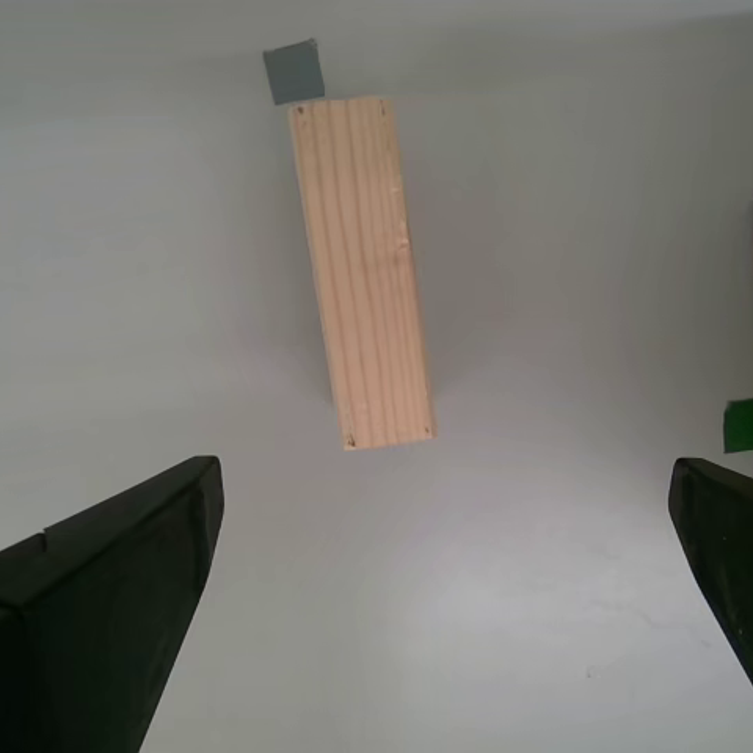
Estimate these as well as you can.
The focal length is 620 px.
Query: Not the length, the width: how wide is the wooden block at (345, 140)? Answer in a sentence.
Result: Width-wise, the wooden block at (345, 140) comes in at 3.5 centimetres.
